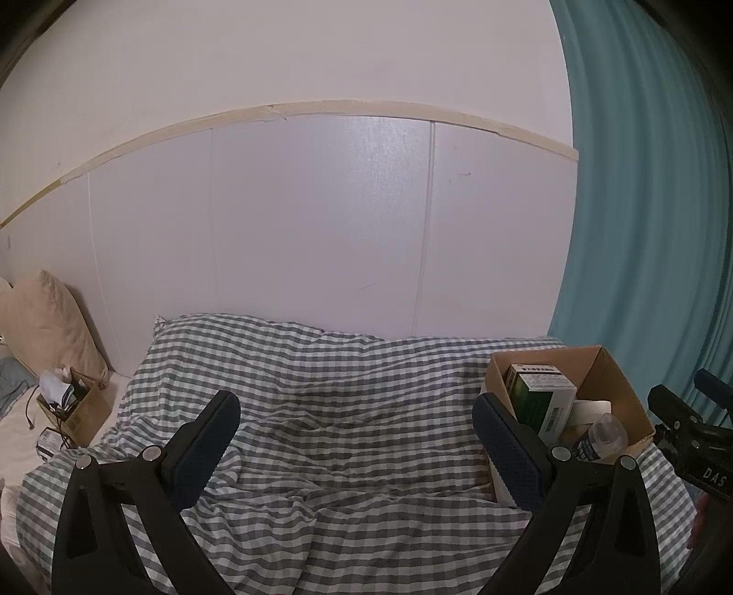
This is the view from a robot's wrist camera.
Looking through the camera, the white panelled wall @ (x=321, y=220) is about 17.4 in away.
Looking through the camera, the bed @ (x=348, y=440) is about 14.0 in away.
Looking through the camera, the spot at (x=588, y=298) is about 19.4 in away.
